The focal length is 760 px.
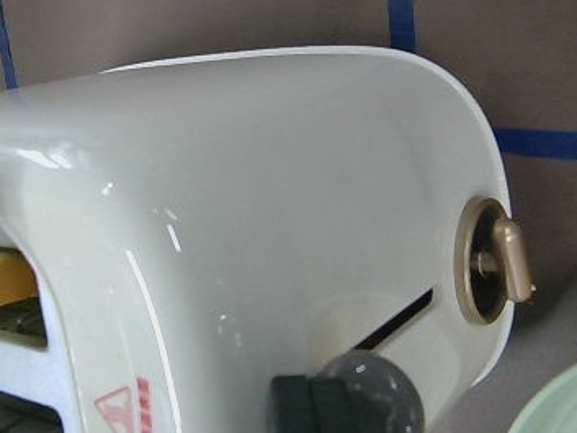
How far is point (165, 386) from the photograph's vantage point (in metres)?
0.157

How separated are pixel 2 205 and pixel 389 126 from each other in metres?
0.107

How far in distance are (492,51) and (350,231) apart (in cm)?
11.3

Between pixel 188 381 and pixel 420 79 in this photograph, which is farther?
pixel 420 79

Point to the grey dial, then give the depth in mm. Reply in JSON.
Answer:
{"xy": [489, 263], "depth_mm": 236}

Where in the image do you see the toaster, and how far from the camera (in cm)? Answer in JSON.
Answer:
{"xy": [249, 182], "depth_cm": 17.2}

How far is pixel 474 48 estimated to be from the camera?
0.267 m

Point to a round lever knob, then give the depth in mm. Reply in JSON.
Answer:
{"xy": [375, 401], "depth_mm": 157}

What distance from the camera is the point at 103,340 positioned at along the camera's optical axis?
16.6 centimetres

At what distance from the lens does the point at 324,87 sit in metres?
0.216

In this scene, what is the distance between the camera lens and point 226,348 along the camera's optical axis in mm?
154

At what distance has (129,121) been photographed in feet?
0.566

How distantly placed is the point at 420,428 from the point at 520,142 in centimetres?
14.1

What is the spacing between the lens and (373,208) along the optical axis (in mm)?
196

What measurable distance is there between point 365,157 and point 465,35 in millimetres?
91

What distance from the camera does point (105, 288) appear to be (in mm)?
161

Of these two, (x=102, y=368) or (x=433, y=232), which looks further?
(x=433, y=232)

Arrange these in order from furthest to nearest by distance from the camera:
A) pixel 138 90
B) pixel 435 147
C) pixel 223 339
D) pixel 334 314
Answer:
pixel 435 147, pixel 138 90, pixel 334 314, pixel 223 339

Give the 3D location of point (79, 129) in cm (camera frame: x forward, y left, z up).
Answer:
(16.9, 4.7, 2.0)

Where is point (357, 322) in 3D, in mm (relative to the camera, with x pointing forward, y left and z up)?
(184, -16, -25)
